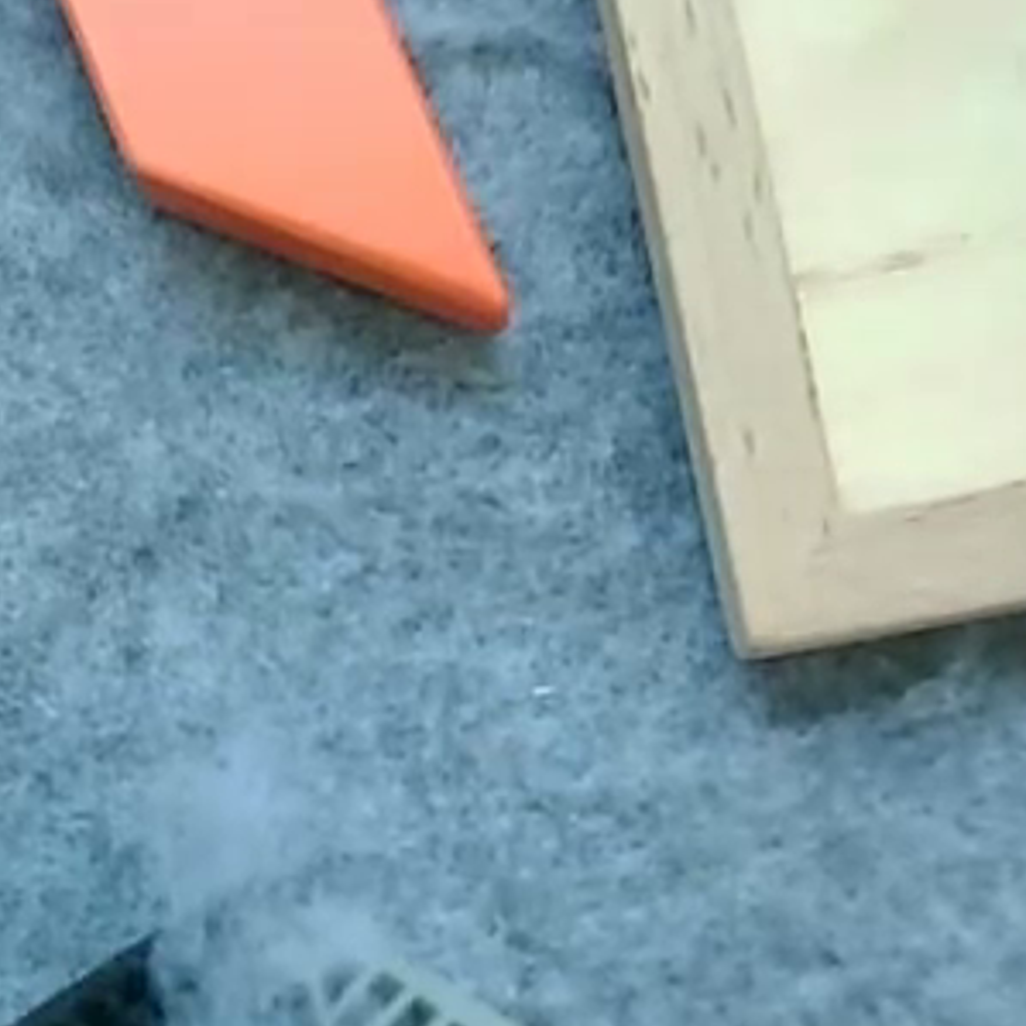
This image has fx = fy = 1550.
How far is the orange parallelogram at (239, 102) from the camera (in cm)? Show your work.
Actual span ≈ 2.5 cm
Opposite edges: (121, 152), (399, 36)
Span in pixels = √((399 − 121)² + (152 − 36)²) = 301 px
Distance from the camera = focal length × actual span ÷ span in pixels = 1550 × 2.5 ÷ 301 = 12.9 cm
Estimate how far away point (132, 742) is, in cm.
13.5
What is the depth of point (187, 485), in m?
0.14
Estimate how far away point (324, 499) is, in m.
0.13
